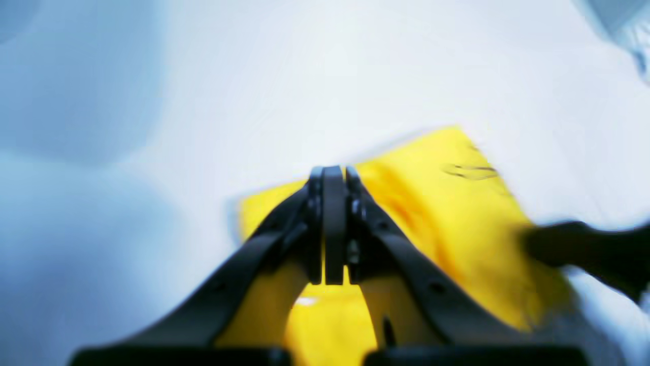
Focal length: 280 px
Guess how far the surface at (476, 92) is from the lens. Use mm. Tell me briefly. The camera sees the surface at (476, 92) at a depth of 313 mm.
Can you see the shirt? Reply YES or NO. YES.
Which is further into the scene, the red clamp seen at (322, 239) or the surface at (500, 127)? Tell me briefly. I can't tell, because I don't see any red clamp.
